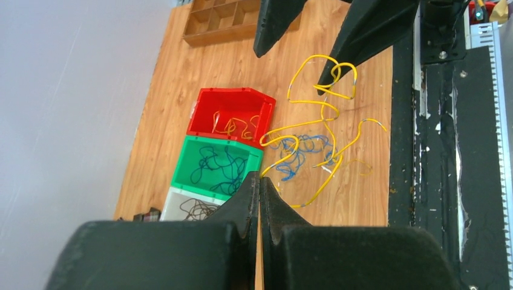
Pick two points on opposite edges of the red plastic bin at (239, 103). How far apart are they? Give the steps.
Physical span ≈ 18.4 cm
Edge pixels: (195, 106), (270, 121)
Apparent span = √((270 − 195)² + (121 − 106)²) = 76 px
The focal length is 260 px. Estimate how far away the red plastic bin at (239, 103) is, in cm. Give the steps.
Depth = focal length × physical span ÷ apparent span = 260 × 18.4 ÷ 76 = 62.9 cm
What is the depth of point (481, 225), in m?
0.392
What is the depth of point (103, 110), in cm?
70.9
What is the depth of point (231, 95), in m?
0.597
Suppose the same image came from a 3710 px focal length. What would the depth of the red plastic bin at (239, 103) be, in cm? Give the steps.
Depth = focal length × physical span ÷ apparent span = 3710 × 18.4 ÷ 76 = 898.2 cm
